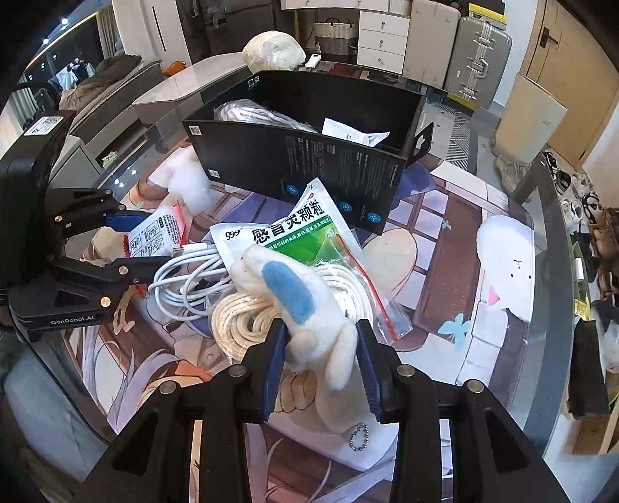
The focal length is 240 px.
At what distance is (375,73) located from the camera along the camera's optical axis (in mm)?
1276

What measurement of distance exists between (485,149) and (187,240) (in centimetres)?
140.2

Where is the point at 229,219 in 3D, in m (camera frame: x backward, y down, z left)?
(-0.185, -0.041, 0.076)

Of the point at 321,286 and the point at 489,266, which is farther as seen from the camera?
the point at 489,266

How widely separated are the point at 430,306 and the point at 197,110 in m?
0.242

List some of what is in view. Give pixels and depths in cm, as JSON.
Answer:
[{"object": "white plush keychain", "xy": [298, 305], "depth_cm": 10.3}]

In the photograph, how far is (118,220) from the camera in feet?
0.457

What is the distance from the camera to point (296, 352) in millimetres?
98

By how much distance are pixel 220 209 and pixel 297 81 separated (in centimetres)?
15.3

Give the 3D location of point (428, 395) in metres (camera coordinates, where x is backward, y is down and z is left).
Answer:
(-0.062, 0.041, -0.034)

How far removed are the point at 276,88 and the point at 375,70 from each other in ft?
5.571

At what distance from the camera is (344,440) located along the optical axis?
0.115m

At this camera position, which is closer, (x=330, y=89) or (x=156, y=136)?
(x=330, y=89)

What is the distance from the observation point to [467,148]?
91.6 cm

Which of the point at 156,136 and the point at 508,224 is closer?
the point at 508,224

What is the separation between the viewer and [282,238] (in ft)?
0.456

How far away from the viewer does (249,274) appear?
0.116m

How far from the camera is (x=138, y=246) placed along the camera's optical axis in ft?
0.485
